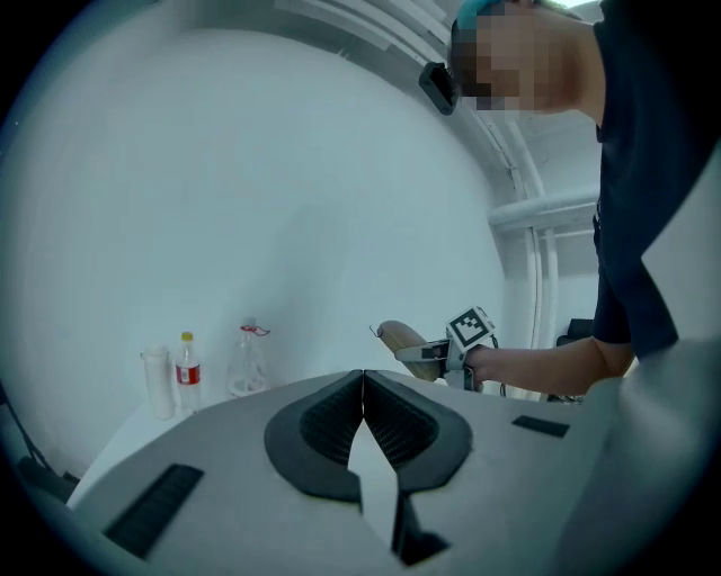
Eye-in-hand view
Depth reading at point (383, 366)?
Approximately 65.3 centimetres.
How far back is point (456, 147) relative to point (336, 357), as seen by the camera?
by 62.9 centimetres
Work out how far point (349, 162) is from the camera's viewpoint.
60.0 centimetres.
